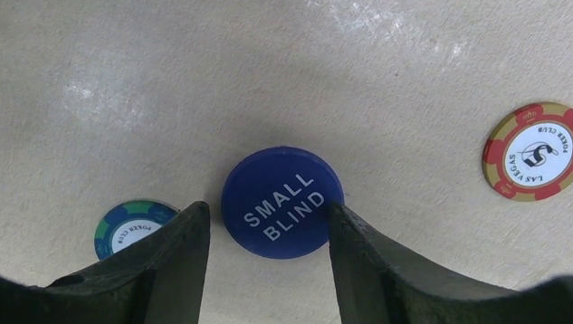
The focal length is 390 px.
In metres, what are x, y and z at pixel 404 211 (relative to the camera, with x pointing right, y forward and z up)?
(0.047, 0.160, -0.020)

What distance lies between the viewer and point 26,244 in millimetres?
157

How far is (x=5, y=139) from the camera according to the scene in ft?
0.458

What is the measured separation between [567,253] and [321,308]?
10.8 centimetres

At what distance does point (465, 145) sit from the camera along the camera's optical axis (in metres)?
0.150

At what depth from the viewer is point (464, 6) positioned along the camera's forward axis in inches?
5.13

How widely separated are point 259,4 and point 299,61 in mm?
23

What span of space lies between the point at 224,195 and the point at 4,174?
0.084 m

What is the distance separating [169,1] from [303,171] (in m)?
0.074

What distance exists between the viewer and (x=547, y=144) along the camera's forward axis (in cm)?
14.9

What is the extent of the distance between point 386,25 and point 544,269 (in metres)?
0.130

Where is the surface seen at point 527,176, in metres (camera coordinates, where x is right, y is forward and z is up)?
(0.093, 0.154, -0.006)

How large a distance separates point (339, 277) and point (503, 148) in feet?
0.264

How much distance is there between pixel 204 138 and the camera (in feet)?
0.472

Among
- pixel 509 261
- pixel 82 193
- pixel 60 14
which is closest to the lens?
pixel 60 14

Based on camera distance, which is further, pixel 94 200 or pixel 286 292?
pixel 286 292

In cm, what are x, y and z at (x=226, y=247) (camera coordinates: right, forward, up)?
(-2.5, 16.3, -3.5)

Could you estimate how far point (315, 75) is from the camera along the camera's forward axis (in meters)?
0.137

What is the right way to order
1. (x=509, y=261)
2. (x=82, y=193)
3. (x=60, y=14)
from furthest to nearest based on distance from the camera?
(x=509, y=261) → (x=82, y=193) → (x=60, y=14)

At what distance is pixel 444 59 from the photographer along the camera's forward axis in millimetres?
137

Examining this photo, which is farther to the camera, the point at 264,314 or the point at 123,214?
the point at 264,314

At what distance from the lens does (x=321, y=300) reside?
0.176 metres
